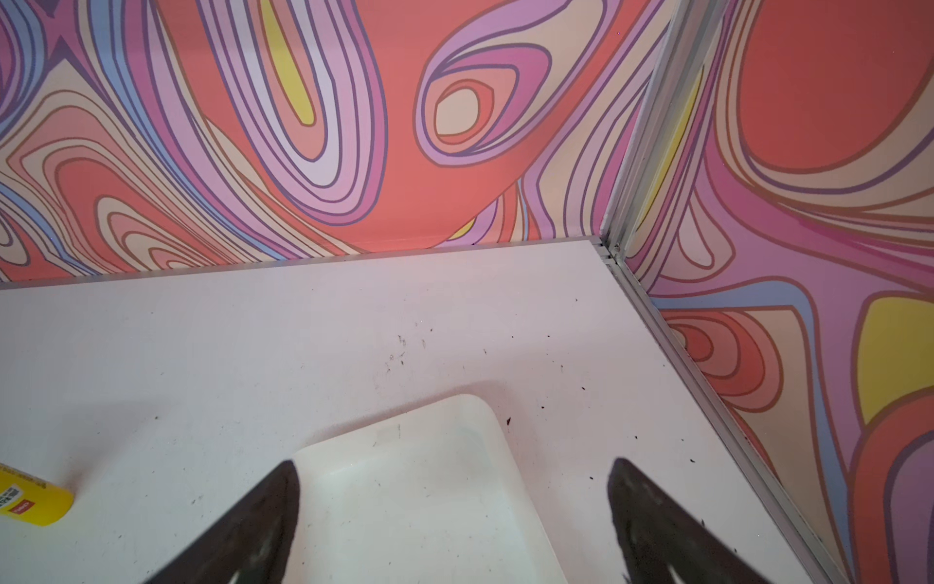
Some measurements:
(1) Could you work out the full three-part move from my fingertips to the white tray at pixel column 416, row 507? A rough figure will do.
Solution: Expressed in the hand's own frame, the displacement to the white tray is 1 inch to the left, 7 inches down and 4 inches forward.
